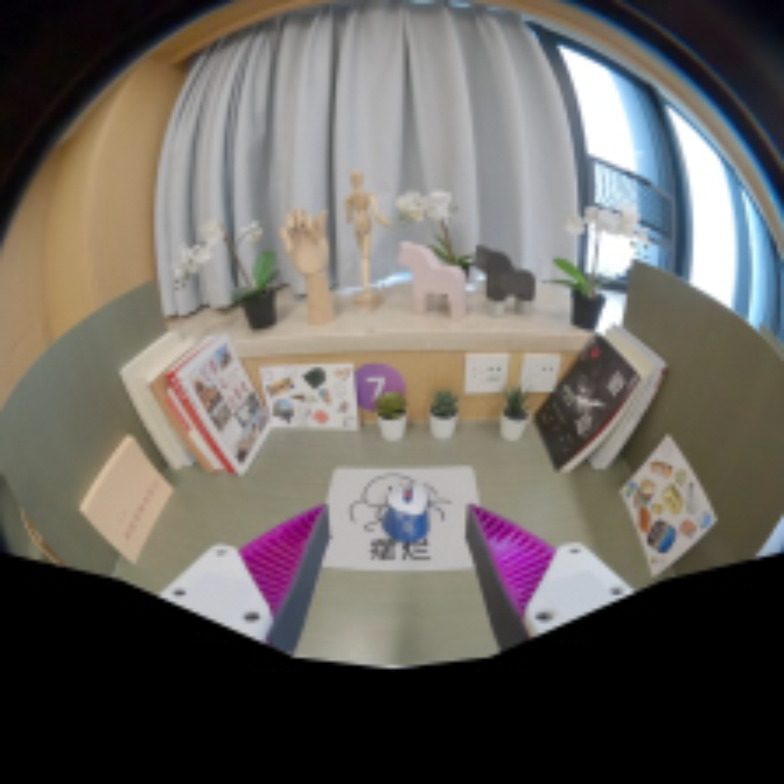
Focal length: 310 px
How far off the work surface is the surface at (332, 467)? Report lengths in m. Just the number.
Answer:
0.000
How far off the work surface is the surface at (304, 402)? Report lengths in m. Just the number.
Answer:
0.063
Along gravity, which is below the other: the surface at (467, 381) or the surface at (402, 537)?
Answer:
surface at (402, 537)
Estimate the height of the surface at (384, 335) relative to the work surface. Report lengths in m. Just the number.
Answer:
0.208
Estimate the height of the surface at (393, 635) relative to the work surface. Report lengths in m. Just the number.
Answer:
0.000
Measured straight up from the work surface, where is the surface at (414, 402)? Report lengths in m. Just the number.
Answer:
0.053
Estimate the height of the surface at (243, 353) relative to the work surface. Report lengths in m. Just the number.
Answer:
0.184
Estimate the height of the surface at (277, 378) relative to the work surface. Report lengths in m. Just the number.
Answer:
0.122
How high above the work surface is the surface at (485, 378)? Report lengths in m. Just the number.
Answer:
0.115
